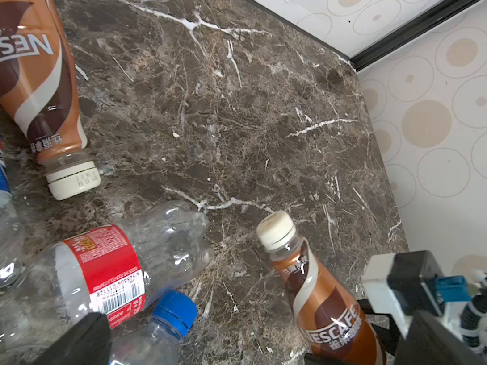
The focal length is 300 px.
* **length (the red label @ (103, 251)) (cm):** 5.6
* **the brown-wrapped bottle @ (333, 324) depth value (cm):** 24.0
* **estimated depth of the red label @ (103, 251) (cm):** 18.3
